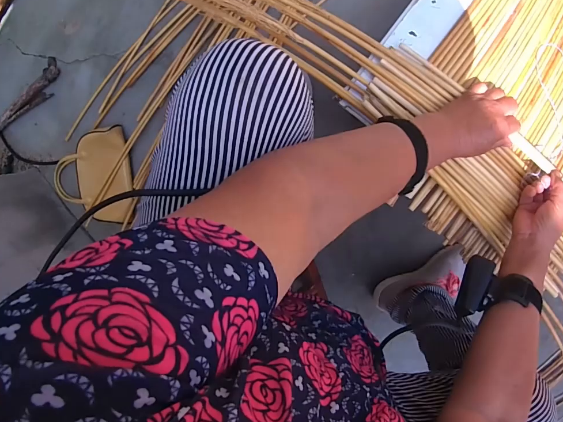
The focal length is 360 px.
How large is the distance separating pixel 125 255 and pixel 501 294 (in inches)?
14.94

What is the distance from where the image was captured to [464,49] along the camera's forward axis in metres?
0.393

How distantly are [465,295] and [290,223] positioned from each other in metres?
0.262

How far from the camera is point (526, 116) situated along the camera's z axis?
0.402 meters

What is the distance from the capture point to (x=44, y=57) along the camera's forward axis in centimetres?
69.7

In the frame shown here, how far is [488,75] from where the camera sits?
0.398 metres

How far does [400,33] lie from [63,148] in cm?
77.5

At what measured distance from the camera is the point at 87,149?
698 millimetres

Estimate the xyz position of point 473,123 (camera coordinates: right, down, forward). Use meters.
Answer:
(0.214, -0.099, 0.347)

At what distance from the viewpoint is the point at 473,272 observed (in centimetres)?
36.6

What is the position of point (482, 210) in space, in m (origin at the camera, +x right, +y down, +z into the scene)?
(0.268, -0.002, 0.419)

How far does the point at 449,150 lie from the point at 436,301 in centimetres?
34.4

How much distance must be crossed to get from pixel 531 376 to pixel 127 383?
0.372 meters

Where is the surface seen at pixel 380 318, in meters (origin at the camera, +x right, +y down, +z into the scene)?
(0.227, 0.244, 0.763)

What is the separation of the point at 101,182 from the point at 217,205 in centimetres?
62.9

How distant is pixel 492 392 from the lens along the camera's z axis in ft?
0.867

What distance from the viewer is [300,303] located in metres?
0.337

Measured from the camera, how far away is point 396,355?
796 mm
